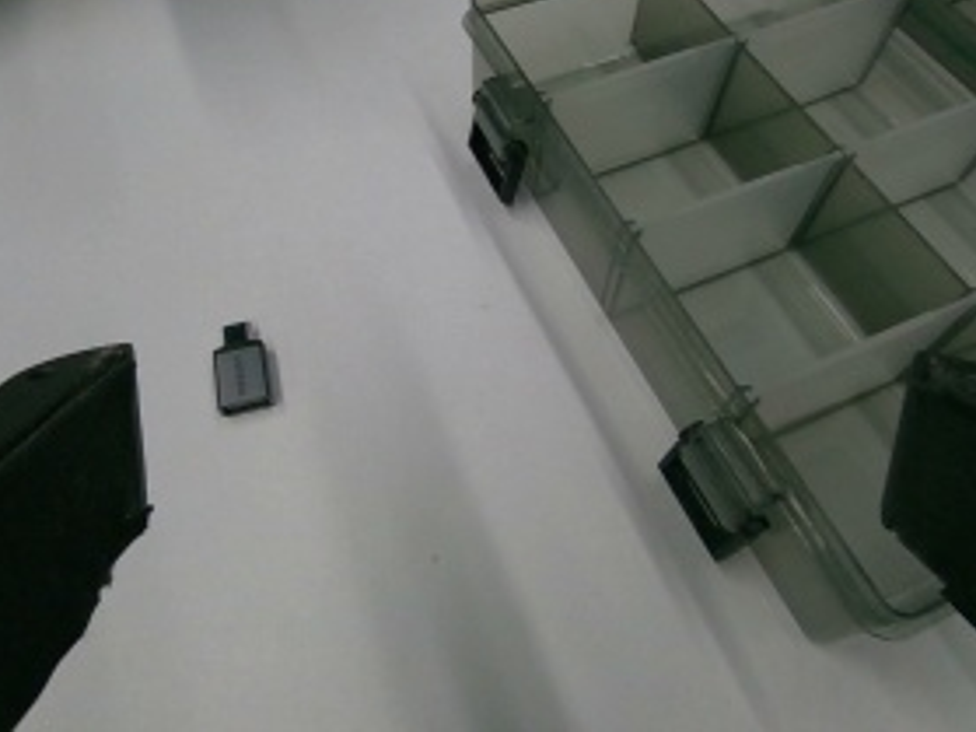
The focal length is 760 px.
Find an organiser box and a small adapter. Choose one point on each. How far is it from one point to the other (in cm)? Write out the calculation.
Organiser box: pixel (820, 187), depth ≈ 20.1 cm
Small adapter: pixel (243, 376), depth ≈ 20.7 cm
Difference in the image plane ≈ 16.3 cm
Depth difference = 20.7 - 20.1 = 0.6 cm
Straight-line distance = √(difference in the image plane² + depth difference²) = √(16.3² + 0.6²) = 16.3 cm
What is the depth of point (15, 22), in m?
0.30
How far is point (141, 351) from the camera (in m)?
0.22
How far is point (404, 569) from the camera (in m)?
0.18
